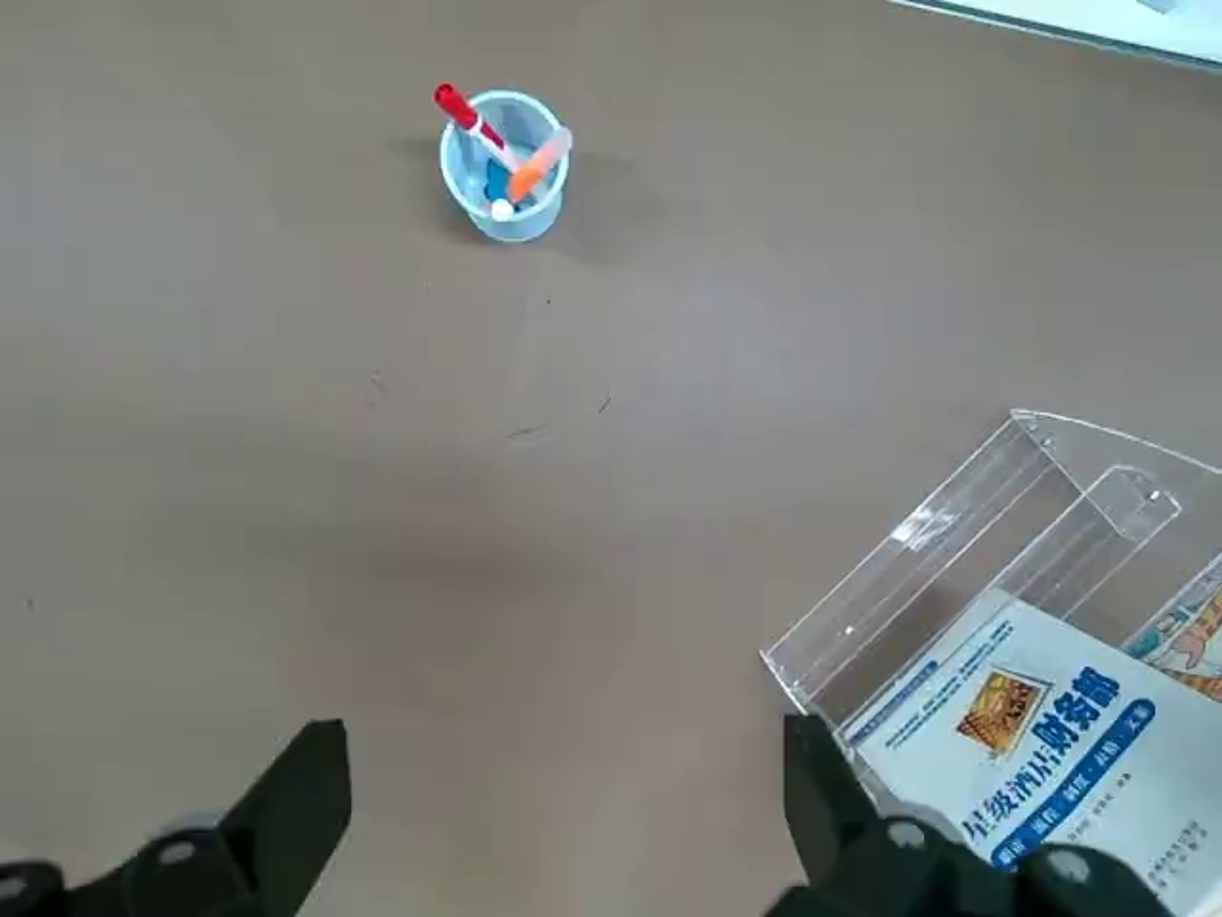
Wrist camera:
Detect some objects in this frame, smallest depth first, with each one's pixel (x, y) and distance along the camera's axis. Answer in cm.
red marker: [447, 96]; 48.5 cm
orange marker: [535, 169]; 53.1 cm
light blue cup: [524, 121]; 53.8 cm
clear plastic container: [1098, 530]; 64.1 cm

